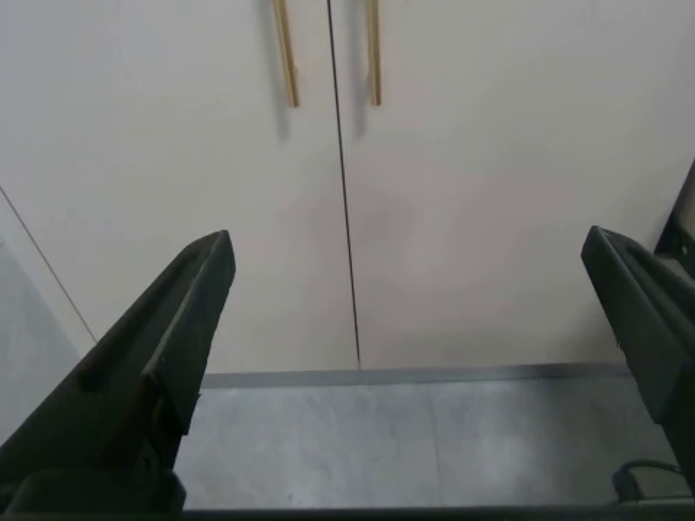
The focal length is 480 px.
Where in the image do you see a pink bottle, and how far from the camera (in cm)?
Not in frame.
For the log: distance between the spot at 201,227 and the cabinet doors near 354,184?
19.7 cm.
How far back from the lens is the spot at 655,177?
53.6 cm.
